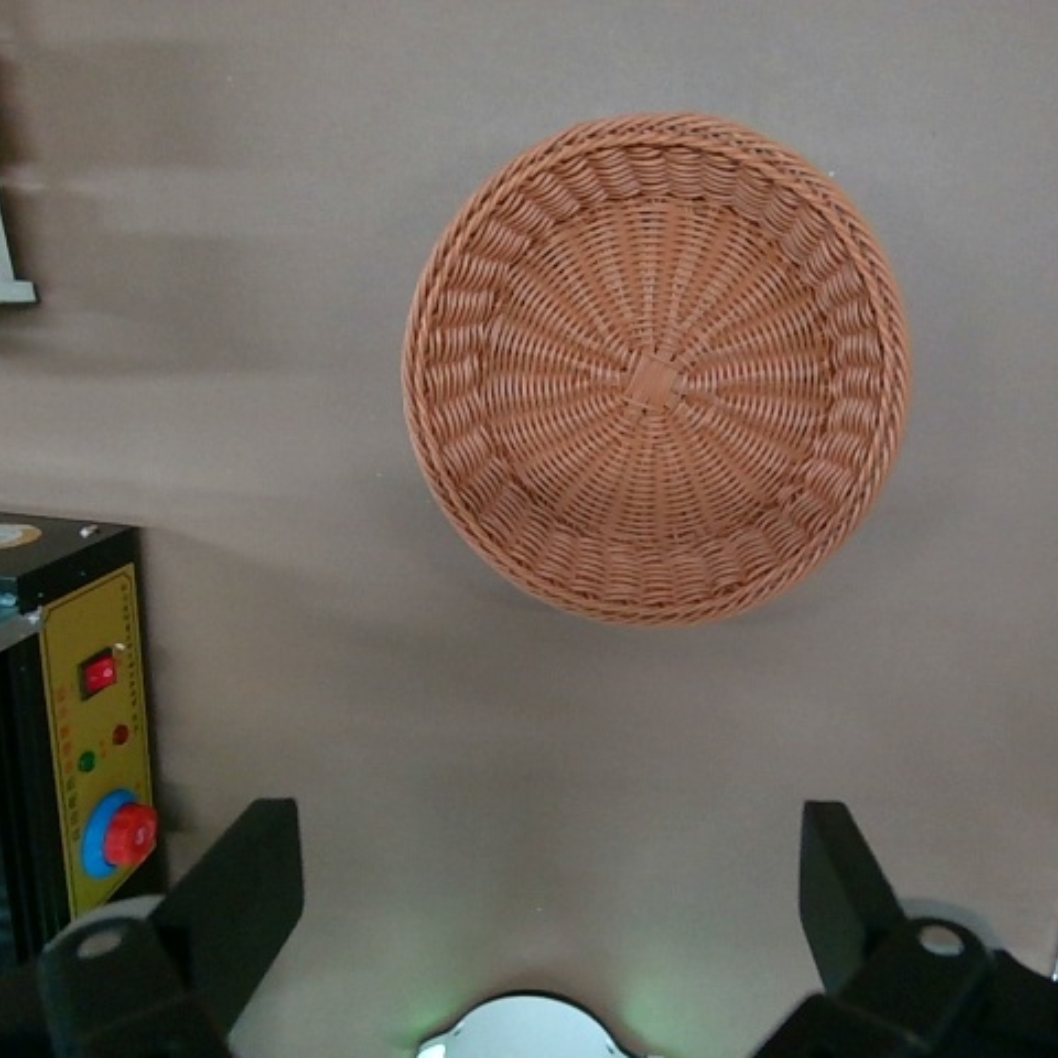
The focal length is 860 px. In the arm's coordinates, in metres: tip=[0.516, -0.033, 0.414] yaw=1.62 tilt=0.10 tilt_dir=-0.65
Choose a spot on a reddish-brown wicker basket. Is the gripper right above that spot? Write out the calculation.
Reddish-brown wicker basket: pixel (655, 342)
Spot straight below the gripper: (639, 470)
Offset right in the image ≈ 0.010 m
Offset up in the image ≈ 0.081 m
Image right, in the arm's axes = (cos(yaw), sin(yaw)) = (cos(1.62), sin(1.62)) = (-0.049, 0.999)
Image up, in the arm's axes = (-sin(yaw), cos(yaw)) = (-0.999, -0.049)
Move = offset right × image right + offset up × image up = 0.010 × (-0.049, 0.999) + 0.081 × (-0.999, -0.049) = (-0.081, 0.006) m
Goal = tip + move = (0.516, -0.033) + (-0.081, 0.006) = (0.435, -0.027) m
Distance to move = √((-0.081)² + 0.006²) = 0.081 m
Lined up (within 0.02 m)? 0.081 ≥ 0.02, so no
